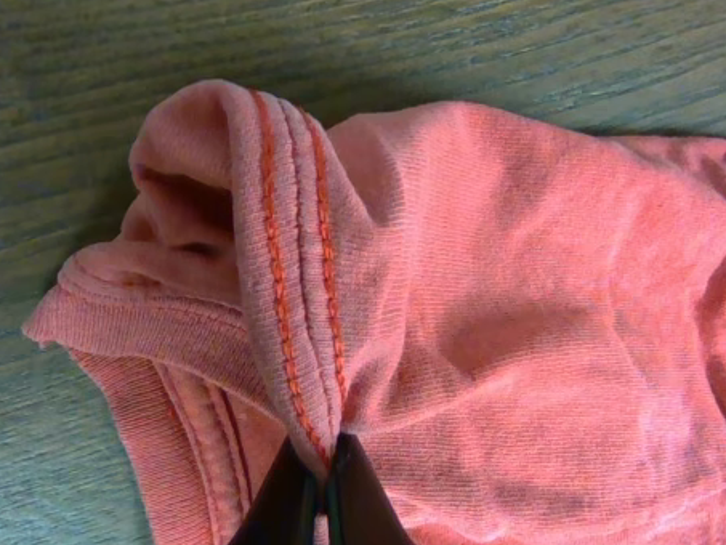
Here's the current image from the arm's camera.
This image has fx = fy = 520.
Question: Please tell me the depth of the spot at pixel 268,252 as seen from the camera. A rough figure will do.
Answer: 9 cm from the camera.

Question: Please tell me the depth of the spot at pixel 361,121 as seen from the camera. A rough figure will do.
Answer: 11 cm from the camera.

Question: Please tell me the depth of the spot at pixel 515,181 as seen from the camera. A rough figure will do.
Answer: 13 cm from the camera.

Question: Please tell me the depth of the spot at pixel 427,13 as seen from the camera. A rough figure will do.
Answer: 12 cm from the camera.

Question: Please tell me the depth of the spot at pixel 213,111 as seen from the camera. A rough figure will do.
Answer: 9 cm from the camera.

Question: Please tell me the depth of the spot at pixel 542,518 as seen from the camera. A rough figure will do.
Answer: 15 cm from the camera.

